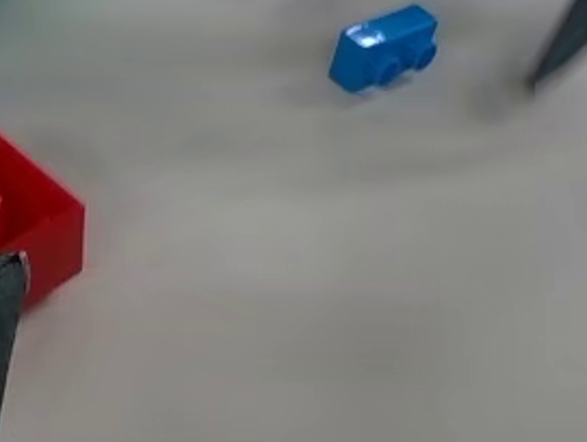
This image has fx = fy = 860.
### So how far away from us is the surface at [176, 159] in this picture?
~20.1 centimeters

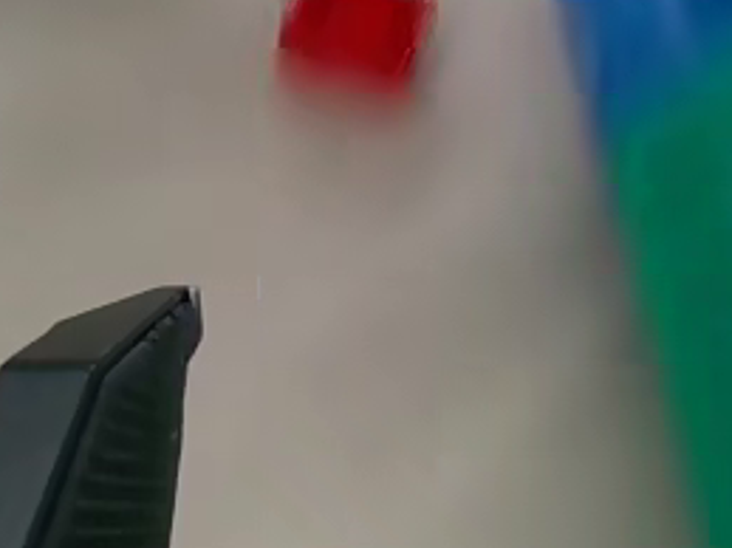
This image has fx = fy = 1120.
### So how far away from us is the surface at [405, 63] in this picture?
~26.1 centimeters

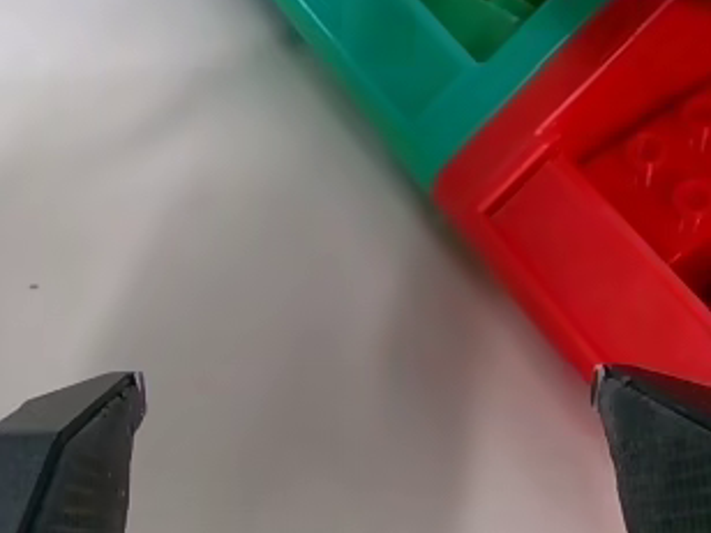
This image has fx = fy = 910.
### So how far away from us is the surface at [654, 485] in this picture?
~8.7 centimeters

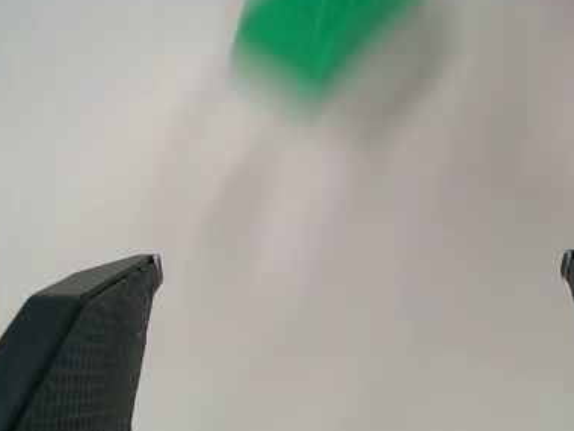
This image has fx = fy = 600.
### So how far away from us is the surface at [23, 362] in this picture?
~6.7 centimeters

